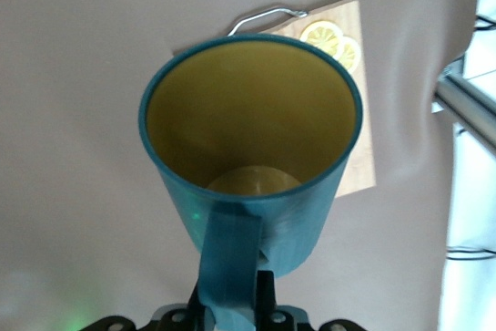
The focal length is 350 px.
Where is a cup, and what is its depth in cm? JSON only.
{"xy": [250, 118], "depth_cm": 18.5}
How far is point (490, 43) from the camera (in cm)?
52.3
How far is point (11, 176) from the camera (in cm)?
53.5
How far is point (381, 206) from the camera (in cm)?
69.6
